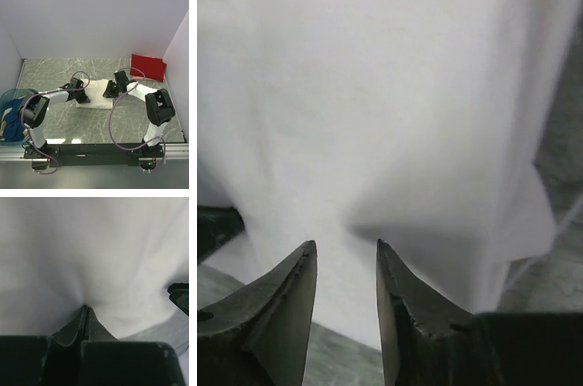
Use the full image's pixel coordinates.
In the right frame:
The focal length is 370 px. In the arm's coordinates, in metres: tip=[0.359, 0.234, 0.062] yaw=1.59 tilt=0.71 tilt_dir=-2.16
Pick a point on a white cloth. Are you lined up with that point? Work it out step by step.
White cloth: at (350, 104)
Where the gripper would land, going straight down: (382, 221)
Error right in the picture ≈ -0.016 m
Error up in the picture ≈ 0.051 m
Picture right, in the arm's axes = (cos(yaw), sin(yaw)) = (cos(1.59), sin(1.59)) = (-0.019, 1.000)
Picture up, in the arm's axes = (-sin(yaw), cos(yaw)) = (-1.000, -0.019)
Move = error right × picture right + error up × picture up = -0.016 × (-0.019, 1.000) + 0.051 × (-1.000, -0.019) = (-0.051, -0.017) m
Target = tip + move = (0.359, 0.234) + (-0.051, -0.017) = (0.308, 0.217) m
Distance to move = √((-0.051)² + (-0.017)²) = 0.054 m
Lined up (within 0.02 m)? 0.054 ≥ 0.02, so no
